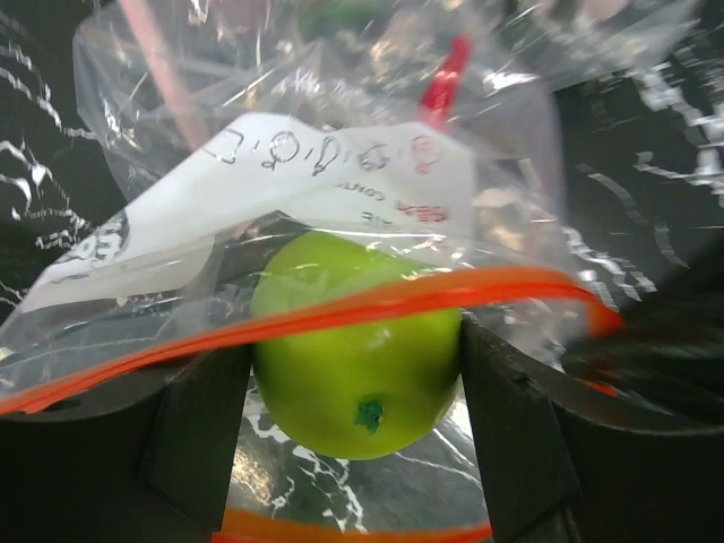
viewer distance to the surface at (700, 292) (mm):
119
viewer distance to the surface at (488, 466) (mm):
115
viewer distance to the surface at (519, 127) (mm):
265
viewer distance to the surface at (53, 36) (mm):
245
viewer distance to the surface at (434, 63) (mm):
258
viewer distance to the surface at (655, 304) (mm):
135
